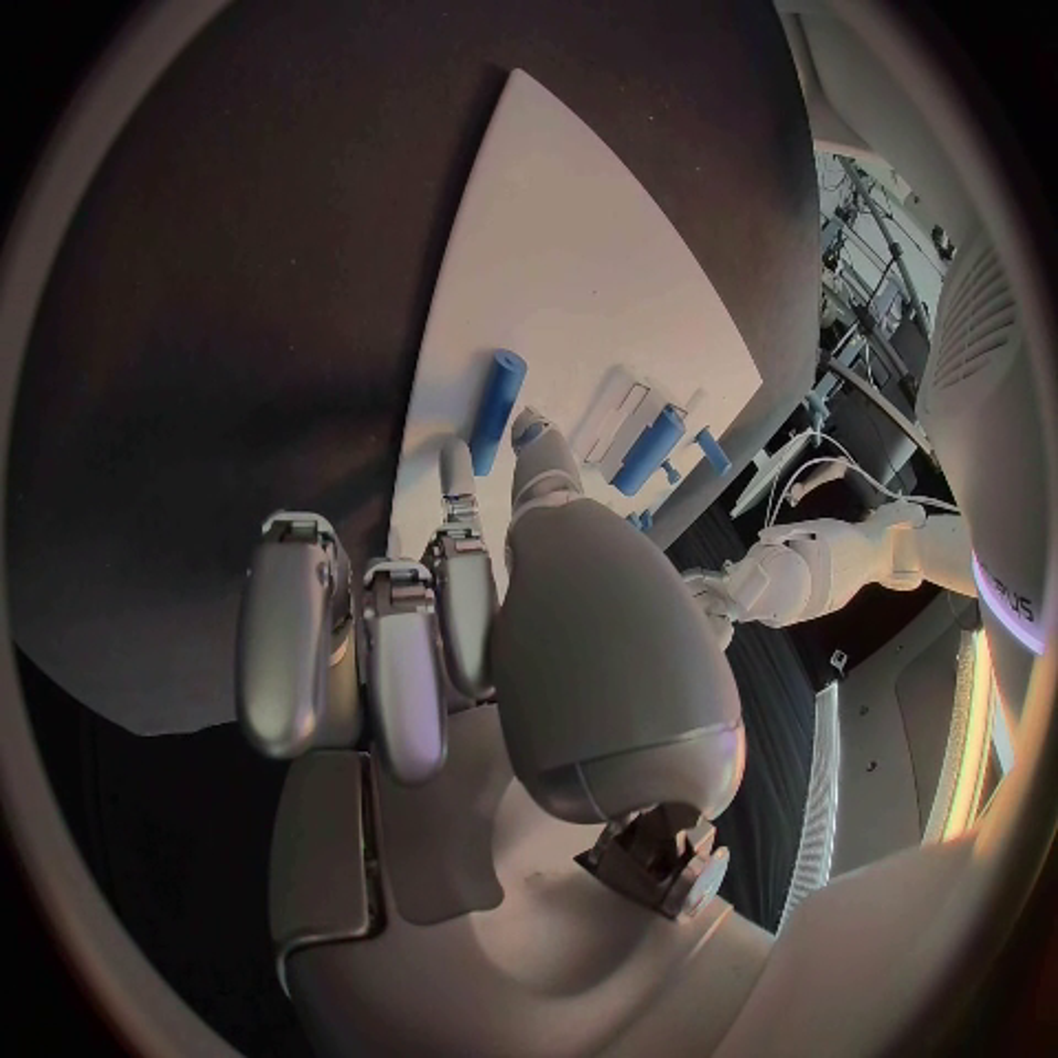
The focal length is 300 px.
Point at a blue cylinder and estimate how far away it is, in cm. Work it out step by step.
Position in the image: (660, 439)
Edge pixels: (619, 491), (678, 413)
Apparent size = √((678 - 619)² + (491 - 413)²) = 98 px
Physical size ≈ 6.1 cm
Distance = focal length · physical size / apparent size = 300 · 6.1 / 98 = 18.7 cm
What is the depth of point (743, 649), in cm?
153.3
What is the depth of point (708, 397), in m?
0.232
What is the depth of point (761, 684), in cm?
146.4
